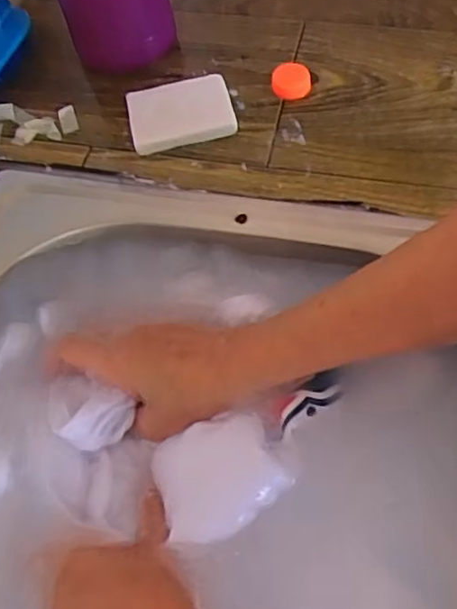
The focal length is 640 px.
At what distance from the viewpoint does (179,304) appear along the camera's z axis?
0.462 m

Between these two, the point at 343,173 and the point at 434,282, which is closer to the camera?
the point at 434,282

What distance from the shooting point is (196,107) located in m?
0.483

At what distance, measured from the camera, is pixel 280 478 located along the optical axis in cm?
38.1

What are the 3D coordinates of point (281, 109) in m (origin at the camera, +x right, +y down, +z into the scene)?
(0.042, -0.155, 0.492)

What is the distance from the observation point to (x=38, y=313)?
454mm

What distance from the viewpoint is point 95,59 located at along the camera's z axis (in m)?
0.522

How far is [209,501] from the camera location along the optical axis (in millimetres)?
377

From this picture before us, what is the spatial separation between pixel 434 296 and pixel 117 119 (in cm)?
29.5

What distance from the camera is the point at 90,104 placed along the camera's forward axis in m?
0.519

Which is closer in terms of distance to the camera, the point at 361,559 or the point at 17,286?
the point at 361,559

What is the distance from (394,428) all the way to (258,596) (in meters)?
0.118

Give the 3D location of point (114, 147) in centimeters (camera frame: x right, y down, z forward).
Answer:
(-8.8, -12.3, 49.3)

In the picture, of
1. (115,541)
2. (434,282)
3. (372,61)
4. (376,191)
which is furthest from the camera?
(372,61)

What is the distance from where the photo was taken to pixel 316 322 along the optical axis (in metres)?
0.374

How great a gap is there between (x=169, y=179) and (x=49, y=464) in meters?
0.206

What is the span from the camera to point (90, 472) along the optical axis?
0.414 m

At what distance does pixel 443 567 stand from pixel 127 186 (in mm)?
317

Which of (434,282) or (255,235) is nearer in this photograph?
(434,282)

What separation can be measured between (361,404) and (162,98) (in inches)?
10.83

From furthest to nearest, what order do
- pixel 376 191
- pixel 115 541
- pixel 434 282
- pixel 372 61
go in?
pixel 372 61
pixel 376 191
pixel 115 541
pixel 434 282

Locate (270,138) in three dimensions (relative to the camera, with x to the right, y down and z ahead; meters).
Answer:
(0.032, -0.127, 0.476)

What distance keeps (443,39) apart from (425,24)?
23 millimetres
